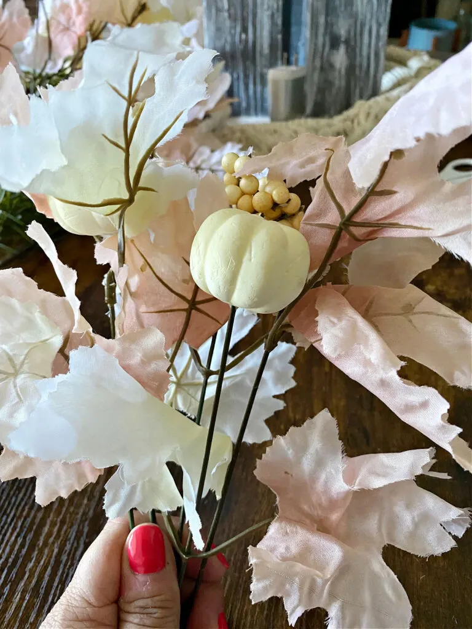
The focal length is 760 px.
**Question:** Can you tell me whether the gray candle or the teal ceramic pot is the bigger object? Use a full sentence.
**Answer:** In the comparison of the gray candle and the teal ceramic pot, the larger is the teal ceramic pot.

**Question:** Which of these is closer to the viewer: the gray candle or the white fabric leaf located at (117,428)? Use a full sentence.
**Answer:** From the camera's viewpoint, the closer of the gray candle and the white fabric leaf located at (117,428) is the white fabric leaf.

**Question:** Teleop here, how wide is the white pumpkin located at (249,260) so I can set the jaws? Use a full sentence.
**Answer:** Width-wise, the white pumpkin located at (249,260) comes in at 1.4 inches.

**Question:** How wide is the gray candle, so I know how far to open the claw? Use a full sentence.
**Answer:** The gray candle has a width of 1.7 inches.

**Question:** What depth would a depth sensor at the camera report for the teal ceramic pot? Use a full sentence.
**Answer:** The distance between the lens and the teal ceramic pot is 56.6 inches.

